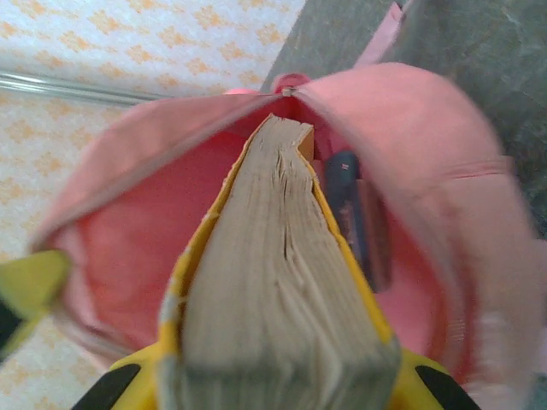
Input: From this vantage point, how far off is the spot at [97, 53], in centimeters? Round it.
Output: Approximately 71 cm.
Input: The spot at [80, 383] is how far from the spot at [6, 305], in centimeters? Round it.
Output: Best guess: 58 cm.
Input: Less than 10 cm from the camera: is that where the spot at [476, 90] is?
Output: no
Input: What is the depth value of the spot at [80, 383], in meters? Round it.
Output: Looks like 0.63 m.
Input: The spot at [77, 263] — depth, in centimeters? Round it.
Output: 21 cm, roughly.
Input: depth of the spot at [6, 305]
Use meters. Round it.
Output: It's about 0.18 m away.
